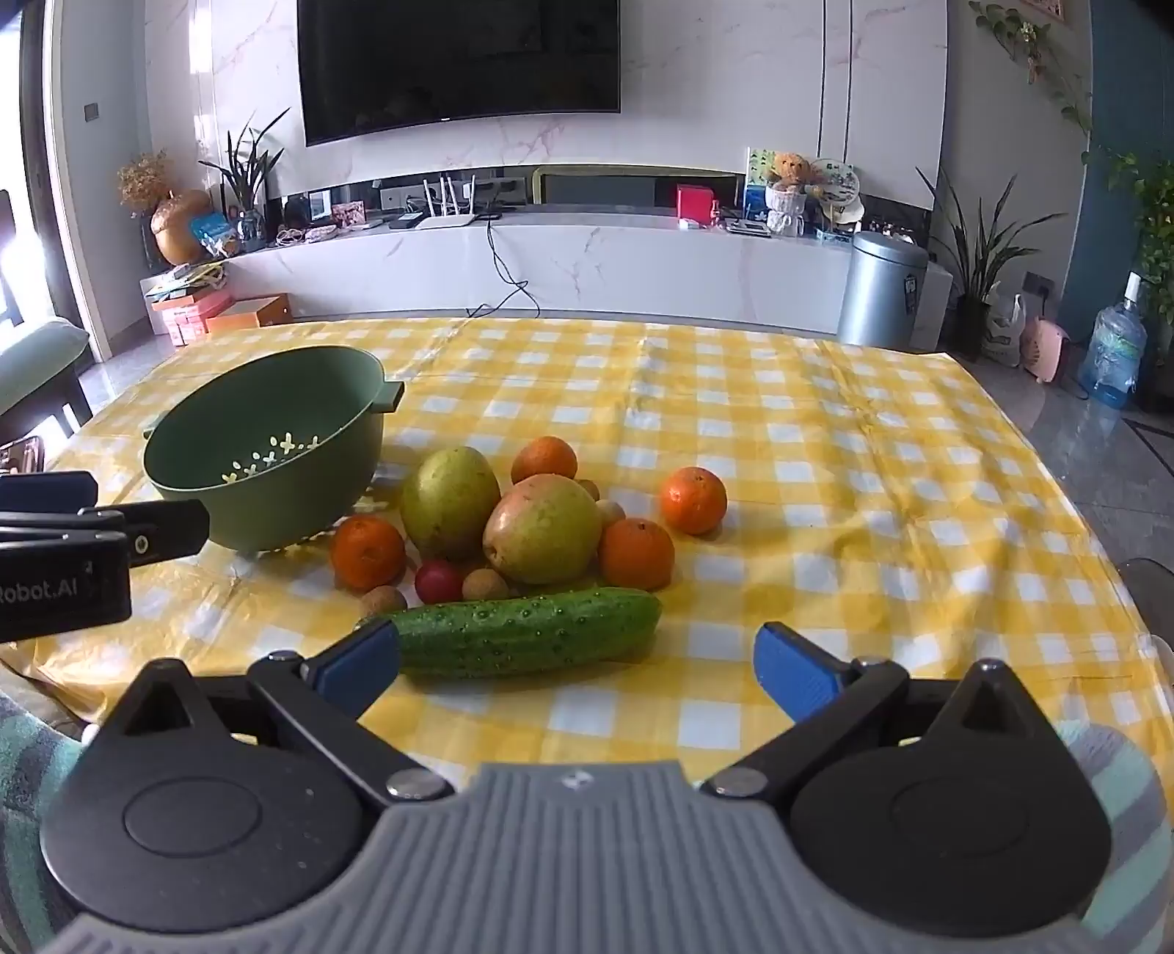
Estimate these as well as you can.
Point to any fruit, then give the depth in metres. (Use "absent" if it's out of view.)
(x=544, y=547), 0.295 m

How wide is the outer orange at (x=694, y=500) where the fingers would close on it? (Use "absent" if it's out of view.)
Roughly 0.046 m.

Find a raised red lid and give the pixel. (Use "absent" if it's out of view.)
absent

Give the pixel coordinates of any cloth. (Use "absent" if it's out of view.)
(x=844, y=470)

